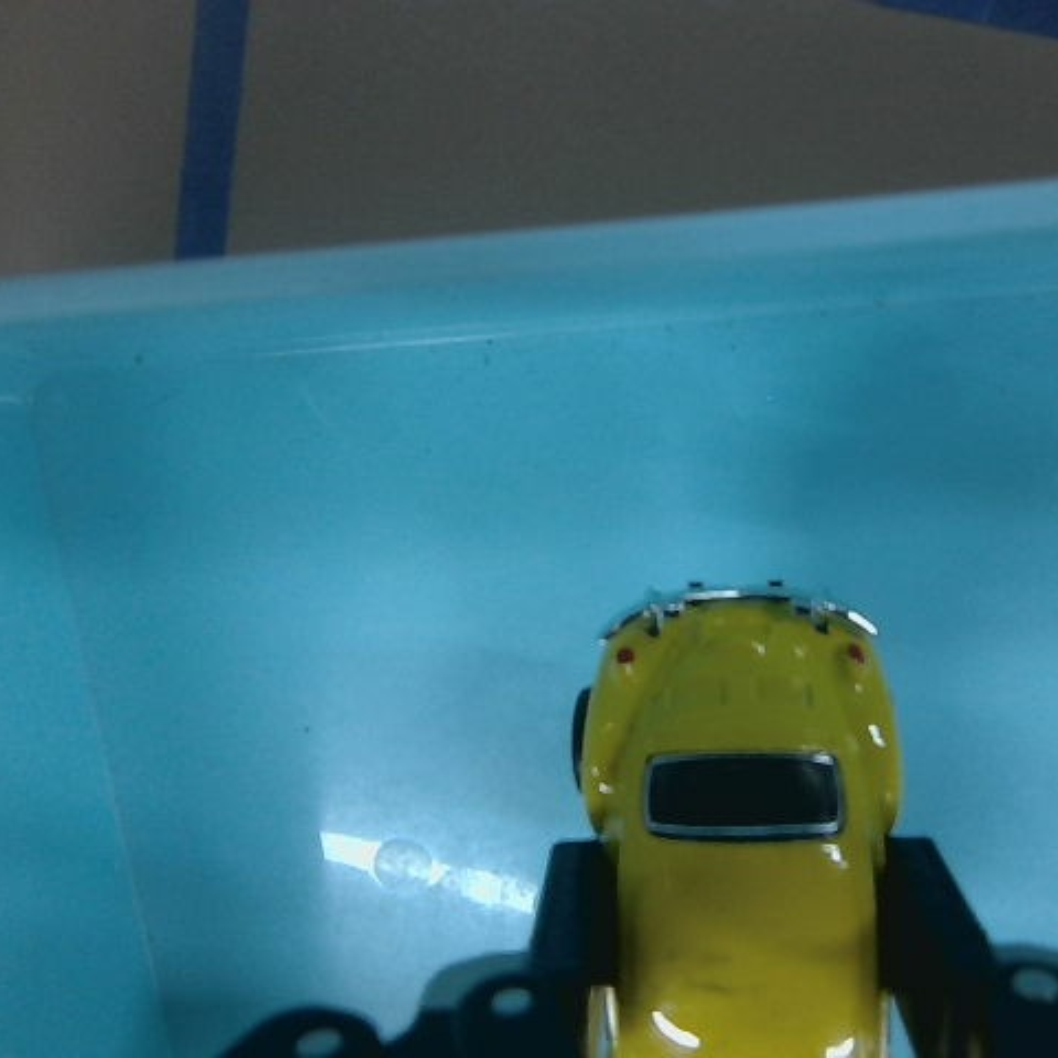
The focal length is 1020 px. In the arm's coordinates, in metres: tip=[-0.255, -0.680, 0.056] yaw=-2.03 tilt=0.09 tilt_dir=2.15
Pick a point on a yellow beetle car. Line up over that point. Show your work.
Yellow beetle car: at (737, 860)
Where the gripper would land: (742, 900)
Gap right in the image ≈ -0.001 m
Gap up in the image ≈ 0.017 m
Image right, in the arm's axes = (cos(yaw), sin(yaw)) = (cos(-2.03), sin(-2.03)) = (-0.443, -0.896)
Image up, in the arm's axes = (-sin(yaw), cos(yaw)) = (0.896, -0.443)
Move = gap right × image right + gap up × image up = -0.001 × (-0.443, -0.896) + 0.017 × (0.896, -0.443) = (0.016, -0.007) m
Target = tip + move = (-0.255, -0.680) + (0.016, -0.007) = (-0.239, -0.687) m
Distance to move = √(0.016² + (-0.007)²) = 0.017 m
Lined up to begin with (within 0.02 m)? 0.017 < 0.02, so yes
